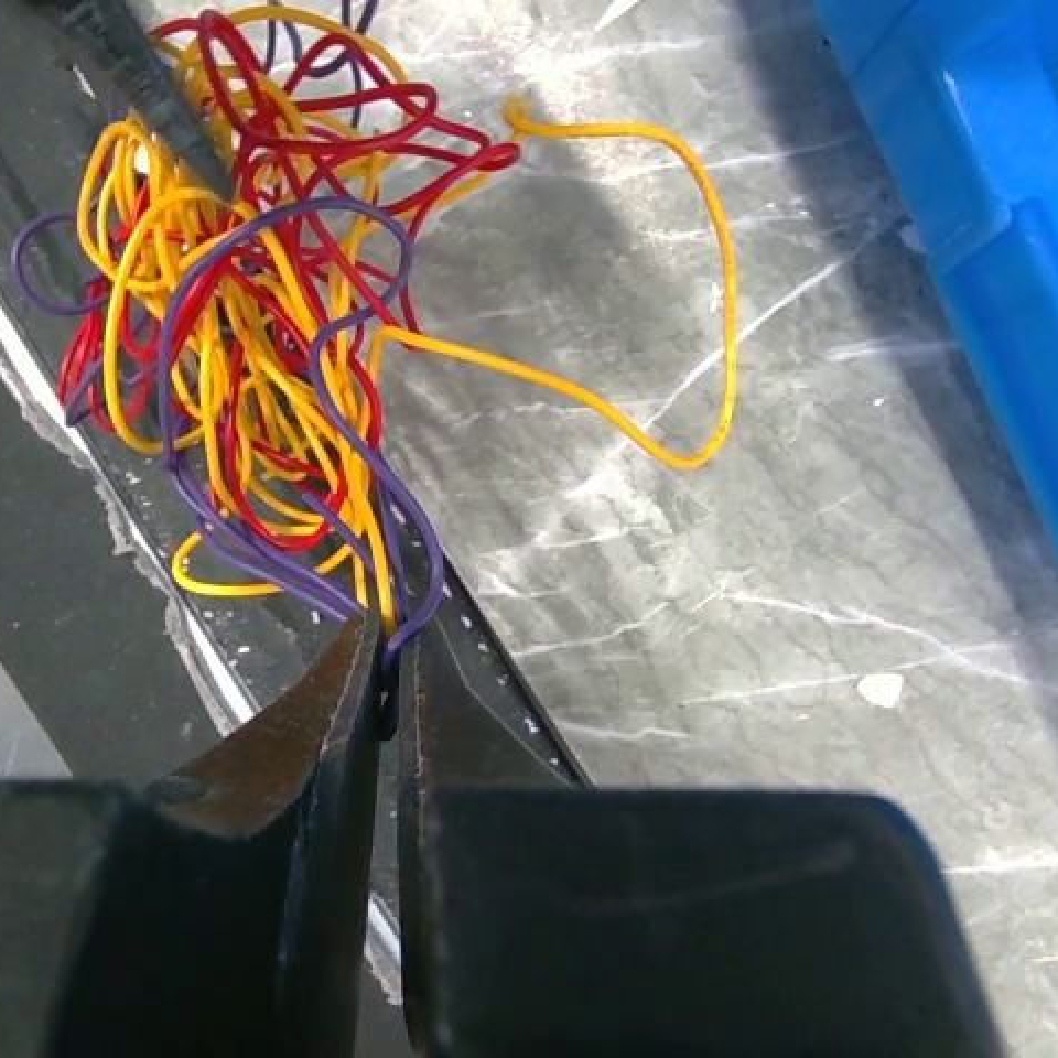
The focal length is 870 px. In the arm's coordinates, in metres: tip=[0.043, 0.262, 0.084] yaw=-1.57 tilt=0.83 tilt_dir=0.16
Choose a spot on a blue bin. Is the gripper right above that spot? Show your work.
Blue bin: at (984, 93)
Spot straight below the gripper: (458, 580)
Error right in the image ≈ 0.098 m
Error up in the image ≈ 0.091 m
Image right, in the arm's axes = (cos(yaw), sin(yaw)) = (cos(-1.57), sin(-1.57)) = (0.001, -1.000)
Image up, in the arm's axes = (-sin(yaw), cos(yaw)) = (1.000, 0.001)
Move = error right × image right + error up × image up = 0.098 × (0.001, -1.000) + 0.091 × (1.000, 0.001) = (0.091, -0.098) m
New position = tip + move = (0.043, 0.262) + (0.091, -0.098) = (0.134, 0.164) m
Distance to move = √(0.091² + (-0.098)²) = 0.134 m
Lined up (within 0.02 m)? 0.134 ≥ 0.02, so no
